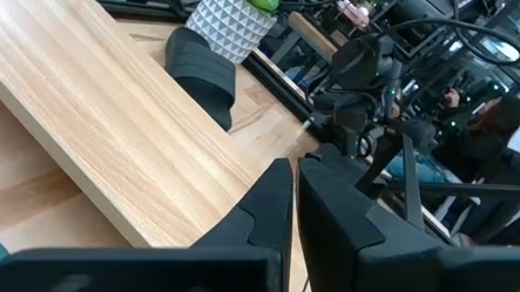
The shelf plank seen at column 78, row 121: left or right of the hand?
Left
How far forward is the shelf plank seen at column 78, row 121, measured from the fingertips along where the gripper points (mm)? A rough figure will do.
Approximately 167 millimetres
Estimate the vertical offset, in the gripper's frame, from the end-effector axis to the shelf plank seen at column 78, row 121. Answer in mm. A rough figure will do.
52 millimetres down
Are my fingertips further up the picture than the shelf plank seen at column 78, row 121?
No
